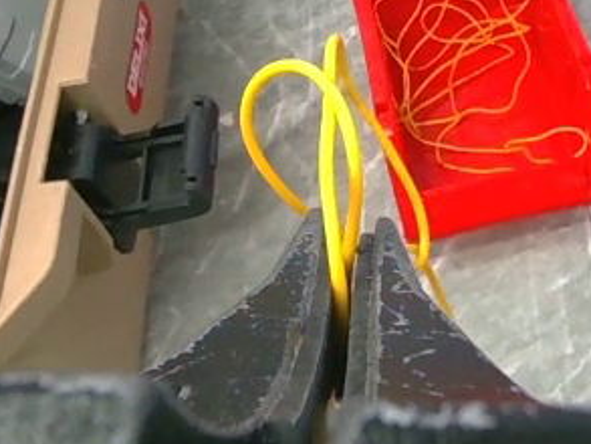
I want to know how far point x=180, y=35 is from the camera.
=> 62.0 centimetres
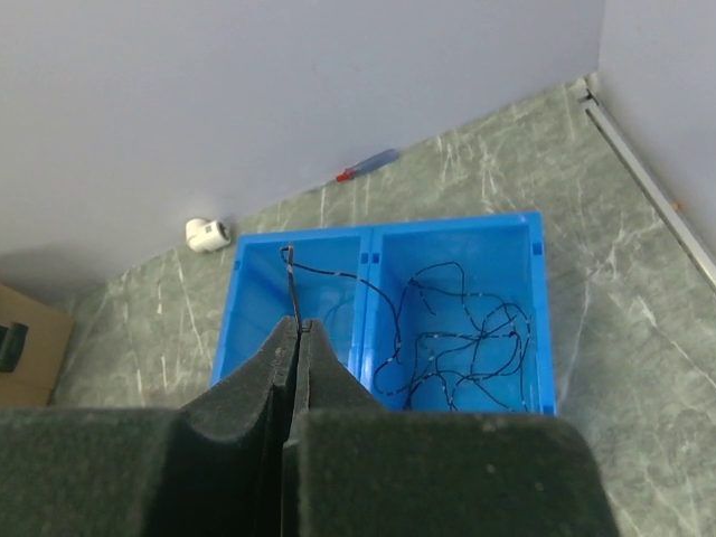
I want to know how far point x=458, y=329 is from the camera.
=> 52.3 centimetres
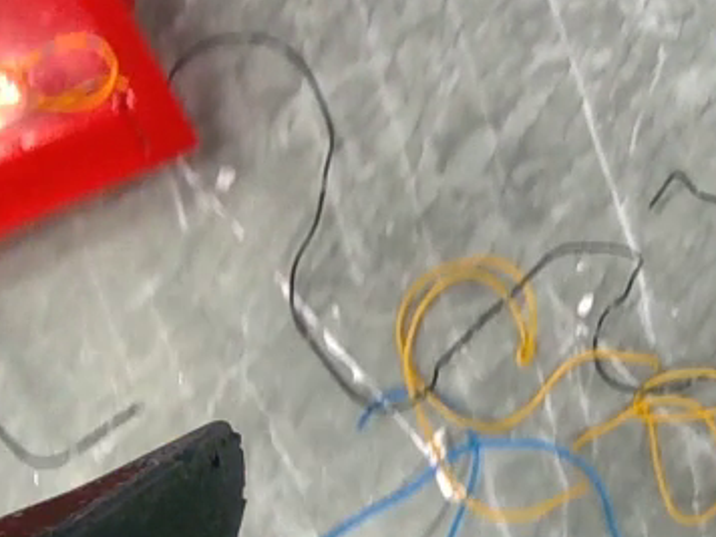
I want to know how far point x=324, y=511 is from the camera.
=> 32.5 centimetres
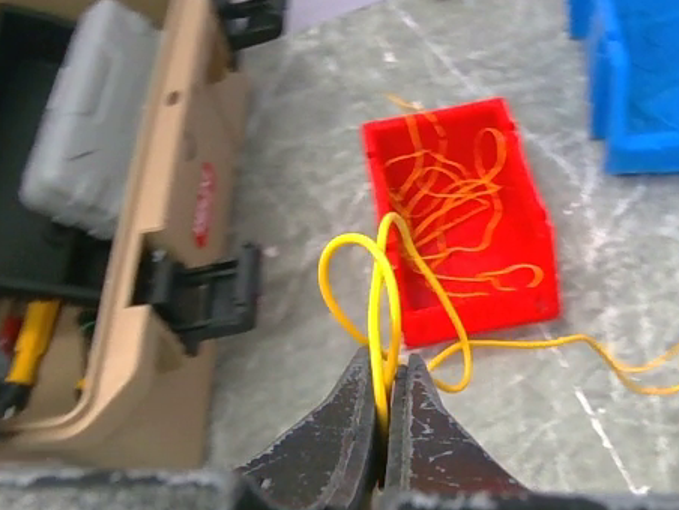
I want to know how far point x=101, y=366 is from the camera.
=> 34.4 centimetres
